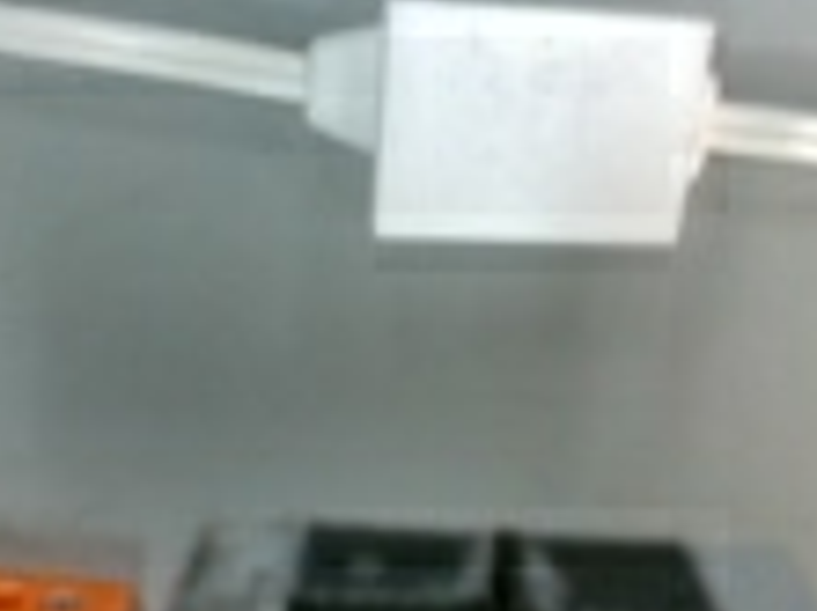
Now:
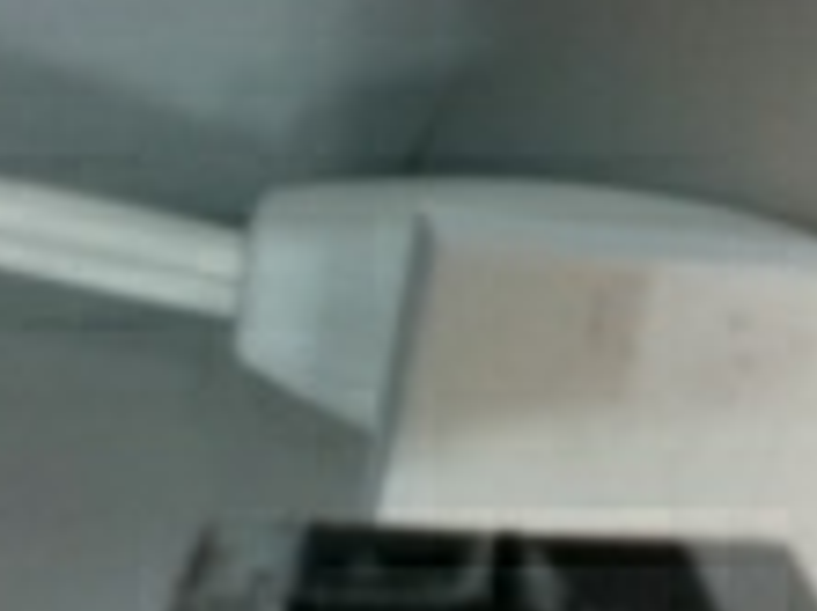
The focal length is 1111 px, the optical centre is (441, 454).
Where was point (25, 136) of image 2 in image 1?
[192, 20]
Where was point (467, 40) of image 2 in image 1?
out of view
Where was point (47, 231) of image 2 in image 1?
[208, 58]
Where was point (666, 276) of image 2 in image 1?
[509, 18]
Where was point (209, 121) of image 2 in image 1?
[287, 2]
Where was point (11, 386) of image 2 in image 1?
[186, 176]
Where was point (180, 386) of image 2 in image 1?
[279, 168]
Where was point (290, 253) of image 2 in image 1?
[331, 54]
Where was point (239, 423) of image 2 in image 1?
[313, 190]
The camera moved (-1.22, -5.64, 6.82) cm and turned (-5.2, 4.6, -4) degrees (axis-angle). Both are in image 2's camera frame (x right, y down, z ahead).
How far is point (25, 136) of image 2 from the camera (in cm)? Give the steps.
In image 1: (192, 20)
Lens distortion: small
Without the rotation = (192, 20) rotated by (5.2, -4.6, 4) degrees = (120, -133)
Disparity in y = -133 - 136 = -269 px
Pixels from centre = -133 - 454 = -587 px
Depth = (focal length * move down - pixels from centre * move ahead) / disparity = (1111 * (-5.64) - (-587) * 6.82) / (-269) = (-6266.04 - (-4003.34)) / (-269) = -2262.7 / (-269) = 8.4 cm
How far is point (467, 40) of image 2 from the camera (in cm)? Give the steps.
In image 1: out of view, so can't triangulate
Depth: about 8.6 cm
